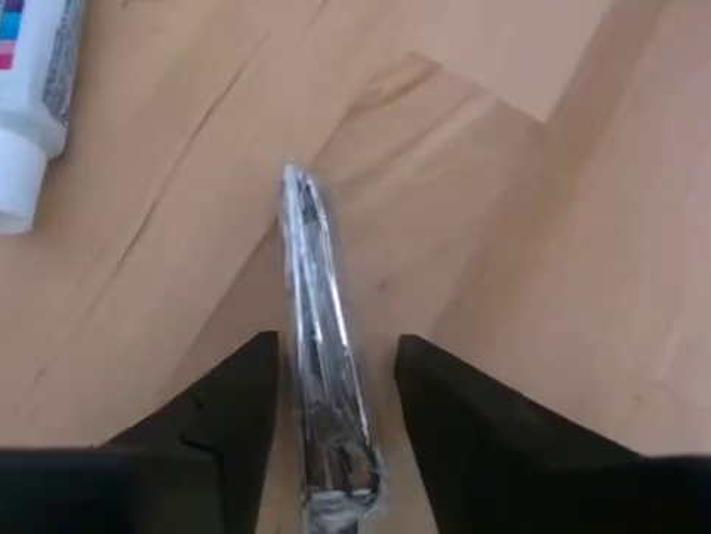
Prompt: does the toothpaste tube fall within 6 centimetres of gripper tips
Response: No.

Prompt: Quick one: lateral offset from the jaws to the small silver packet? In centimetres, please.
Response: left by 0.8

Prompt: From the wrist camera's point of view, how high or low is the small silver packet relative to the gripper's aim? In centimetres, please.
Response: up by 1.6

